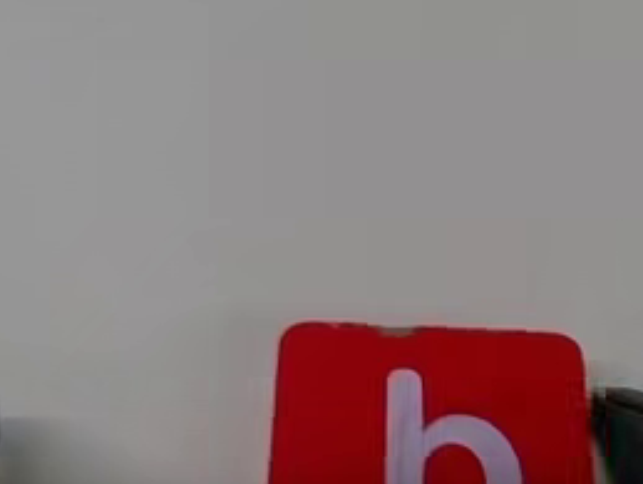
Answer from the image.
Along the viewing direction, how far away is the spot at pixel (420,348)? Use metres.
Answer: about 0.107 m
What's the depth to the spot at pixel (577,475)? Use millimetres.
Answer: about 101 mm
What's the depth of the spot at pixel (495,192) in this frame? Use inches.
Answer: about 5.3 in
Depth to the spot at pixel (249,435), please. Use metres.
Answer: about 0.113 m
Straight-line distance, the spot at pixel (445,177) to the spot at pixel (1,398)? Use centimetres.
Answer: about 6.5 cm
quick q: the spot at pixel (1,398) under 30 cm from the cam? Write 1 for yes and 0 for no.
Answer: 1
